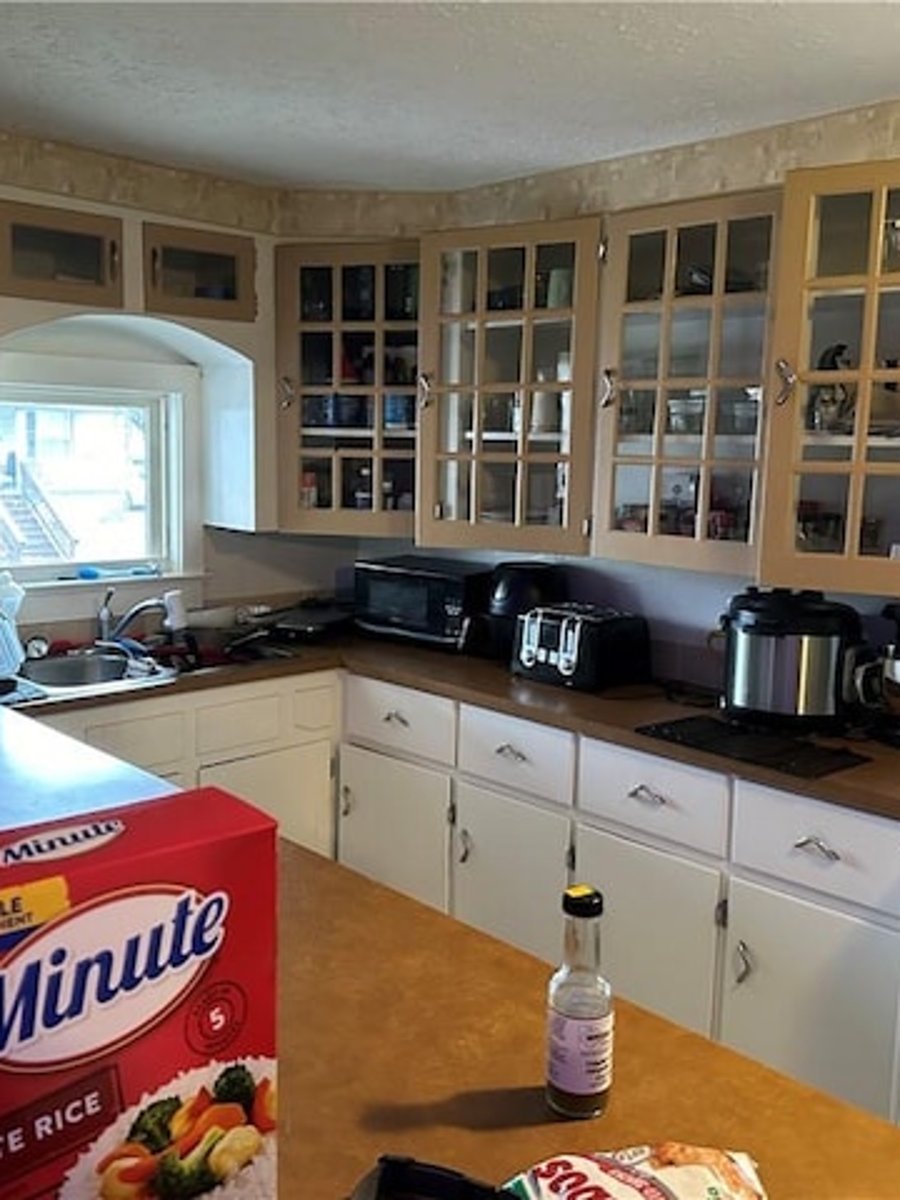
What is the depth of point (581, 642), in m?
2.891
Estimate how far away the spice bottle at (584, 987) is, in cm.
89.2
